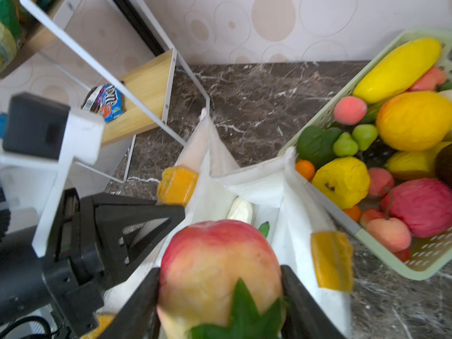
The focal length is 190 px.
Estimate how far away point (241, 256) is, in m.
0.077
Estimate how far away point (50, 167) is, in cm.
11.6
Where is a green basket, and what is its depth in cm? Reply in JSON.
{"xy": [434, 250], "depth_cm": 21.1}
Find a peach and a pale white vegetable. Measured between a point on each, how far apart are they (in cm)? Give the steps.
Peach: pixel (216, 253), depth ≈ 7.6 cm
Pale white vegetable: pixel (241, 211), depth ≈ 30.6 cm
Gap in the image plane ≈ 4.8 cm
Depth gap = 30.6 − 7.6 = 23.0 cm
Straight-line distance = √(gap in the image plane² + depth gap²) = √(4.8² + 23.0²) = 23.5 cm
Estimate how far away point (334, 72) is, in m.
0.422
